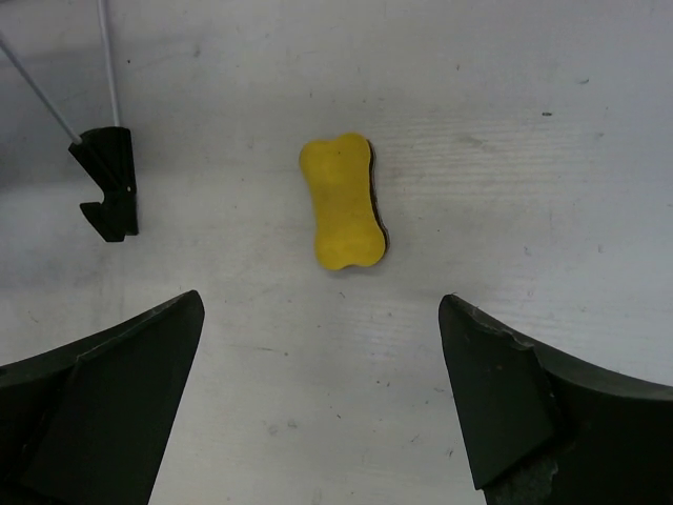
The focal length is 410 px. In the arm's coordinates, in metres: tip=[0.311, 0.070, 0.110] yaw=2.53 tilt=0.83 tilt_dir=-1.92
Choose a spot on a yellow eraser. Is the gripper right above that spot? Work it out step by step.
Yellow eraser: pixel (338, 167)
Spot straight below the gripper: (371, 272)
Offset right in the picture ≈ -0.016 m
Offset up in the picture ≈ 0.059 m
Picture right, in the arm's axes = (cos(yaw), sin(yaw)) = (cos(2.53), sin(2.53)) = (-0.819, 0.574)
Picture up, in the arm's axes = (-sin(yaw), cos(yaw)) = (-0.574, -0.819)
Move = offset right × picture right + offset up × picture up = -0.016 × (-0.819, 0.574) + 0.059 × (-0.574, -0.819) = (-0.021, -0.058) m
Target = tip + move = (0.311, 0.070) + (-0.021, -0.058) = (0.290, 0.012) m
Distance to move = √((-0.021)² + (-0.058)²) = 0.062 m
Lined up (within 0.02 m)? 0.062 ≥ 0.02, so no
